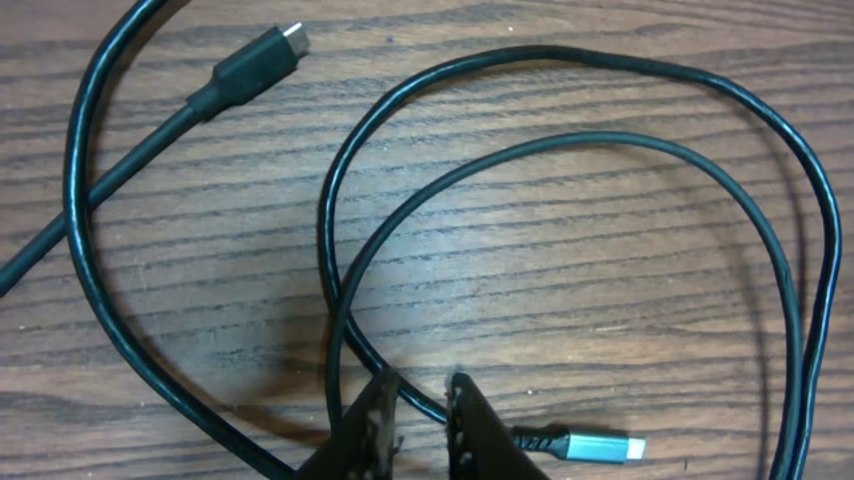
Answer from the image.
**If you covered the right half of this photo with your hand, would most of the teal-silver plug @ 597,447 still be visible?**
no

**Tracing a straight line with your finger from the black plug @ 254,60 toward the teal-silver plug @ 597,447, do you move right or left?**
right

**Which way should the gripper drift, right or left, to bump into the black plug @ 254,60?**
left

